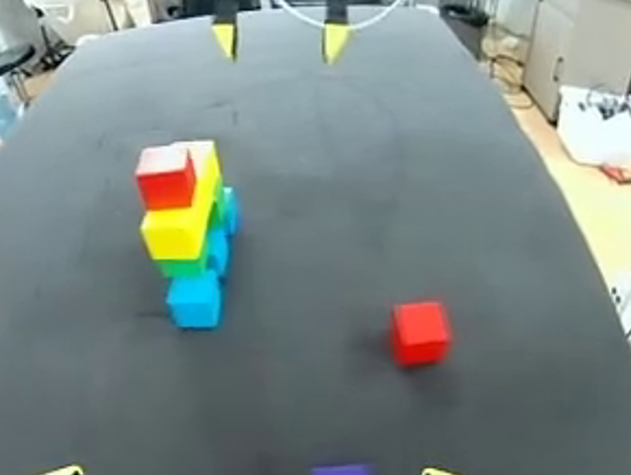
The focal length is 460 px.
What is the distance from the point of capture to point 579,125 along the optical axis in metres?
1.710

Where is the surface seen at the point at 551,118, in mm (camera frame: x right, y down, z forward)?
(1141, -600, 1954)

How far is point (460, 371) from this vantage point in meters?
0.299

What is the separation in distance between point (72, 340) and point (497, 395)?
0.318 m

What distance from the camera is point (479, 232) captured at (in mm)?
392

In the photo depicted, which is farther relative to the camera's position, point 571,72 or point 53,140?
point 571,72

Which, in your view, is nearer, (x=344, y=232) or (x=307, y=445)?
(x=307, y=445)

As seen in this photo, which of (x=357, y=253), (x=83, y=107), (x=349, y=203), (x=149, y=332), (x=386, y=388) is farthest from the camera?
(x=83, y=107)

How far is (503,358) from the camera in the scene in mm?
306

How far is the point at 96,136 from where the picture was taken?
514mm

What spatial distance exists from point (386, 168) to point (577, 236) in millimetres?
201

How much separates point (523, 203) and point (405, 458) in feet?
0.911

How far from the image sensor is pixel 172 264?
29.8 centimetres

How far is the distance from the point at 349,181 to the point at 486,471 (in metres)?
0.282

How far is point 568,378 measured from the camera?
0.960ft

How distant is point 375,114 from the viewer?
0.522m

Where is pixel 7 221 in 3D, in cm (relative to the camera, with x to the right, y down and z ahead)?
(-32.8, -2.9, 41.6)

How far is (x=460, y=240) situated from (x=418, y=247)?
3.9 centimetres

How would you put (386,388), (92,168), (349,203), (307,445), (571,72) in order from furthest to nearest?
(571,72) → (92,168) → (349,203) → (386,388) → (307,445)

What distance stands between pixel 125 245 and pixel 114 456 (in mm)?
193

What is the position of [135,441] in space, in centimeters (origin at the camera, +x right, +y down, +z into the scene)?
(-11.6, 13.1, 26.1)

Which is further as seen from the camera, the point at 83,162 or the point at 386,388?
the point at 83,162

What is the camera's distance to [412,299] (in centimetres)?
34.1
